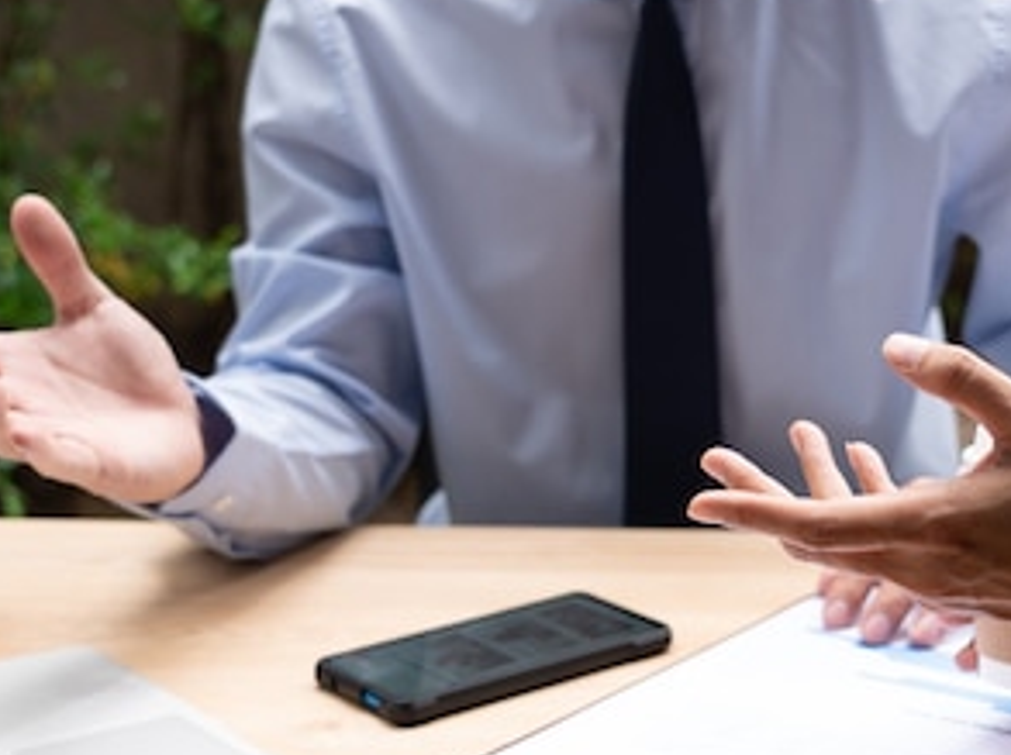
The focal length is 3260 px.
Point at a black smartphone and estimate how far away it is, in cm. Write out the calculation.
Pixel: (491, 656)
Edge pixels: (326, 687), (660, 622)
Size in pixels = sqrt((660 - 326)**2 + (687 - 622)**2) = 340 px
Physical size ~ 14.9 cm
Depth = focal length * physical size / size in pixels = 3260 * 14.9 / 340 = 142.9 cm
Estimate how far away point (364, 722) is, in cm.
137.0
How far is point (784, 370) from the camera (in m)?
1.811
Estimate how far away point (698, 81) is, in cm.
179.6
